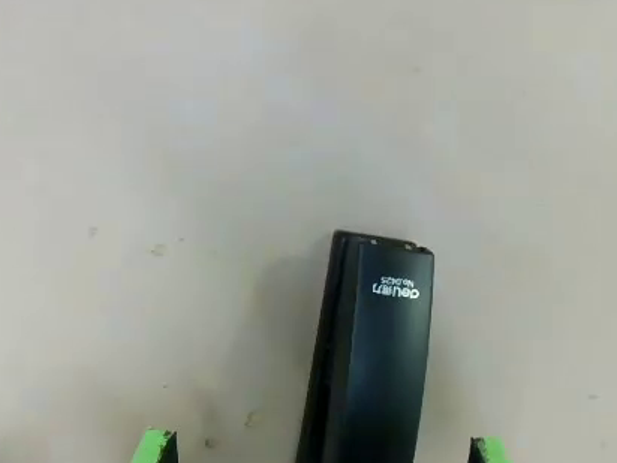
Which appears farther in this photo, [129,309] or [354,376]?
[129,309]

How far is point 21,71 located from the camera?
18.9cm

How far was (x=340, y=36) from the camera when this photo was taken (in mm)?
206

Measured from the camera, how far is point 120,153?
0.198 metres

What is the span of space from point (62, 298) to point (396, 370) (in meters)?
0.131

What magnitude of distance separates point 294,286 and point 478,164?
91mm

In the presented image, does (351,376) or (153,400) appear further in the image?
(153,400)

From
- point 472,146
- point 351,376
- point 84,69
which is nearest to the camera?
point 351,376

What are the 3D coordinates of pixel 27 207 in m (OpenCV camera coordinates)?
(-0.110, -0.011, 0.194)

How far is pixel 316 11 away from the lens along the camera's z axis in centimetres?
20.4

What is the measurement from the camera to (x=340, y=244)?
20.1 cm

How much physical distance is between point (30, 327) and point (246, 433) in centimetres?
9.9

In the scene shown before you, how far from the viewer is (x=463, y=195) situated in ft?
0.713

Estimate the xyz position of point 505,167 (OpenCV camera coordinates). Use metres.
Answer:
(0.083, -0.028, 0.219)

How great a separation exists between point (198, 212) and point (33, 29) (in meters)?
0.102

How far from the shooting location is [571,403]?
23.4 cm

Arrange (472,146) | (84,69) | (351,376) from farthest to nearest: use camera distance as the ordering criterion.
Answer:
1. (472,146)
2. (84,69)
3. (351,376)

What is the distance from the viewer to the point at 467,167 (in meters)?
0.217

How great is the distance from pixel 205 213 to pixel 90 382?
0.275 feet

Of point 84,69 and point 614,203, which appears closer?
point 84,69

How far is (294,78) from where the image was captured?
205 mm

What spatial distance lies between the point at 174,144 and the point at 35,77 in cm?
6.4

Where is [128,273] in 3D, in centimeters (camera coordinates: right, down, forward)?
(-7.0, 1.6, 20.1)
